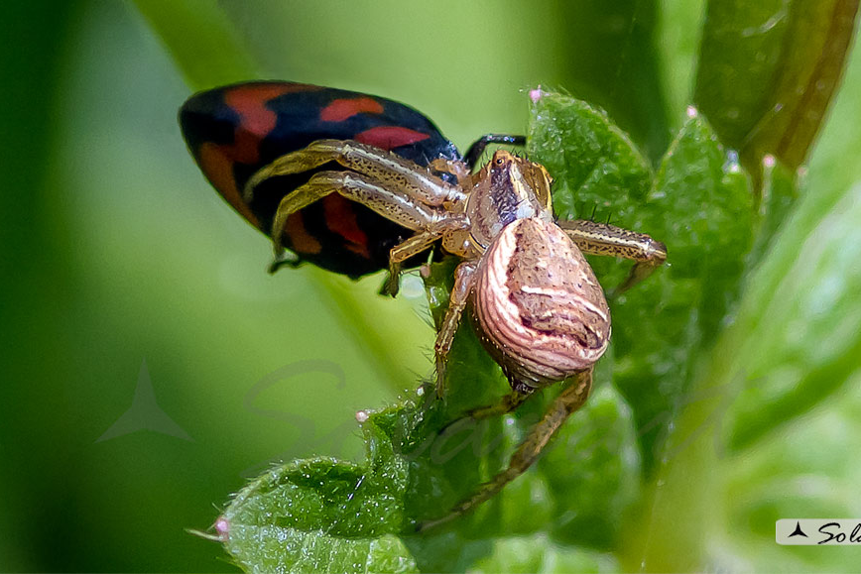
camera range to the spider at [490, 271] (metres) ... 0.05
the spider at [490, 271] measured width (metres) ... 0.01
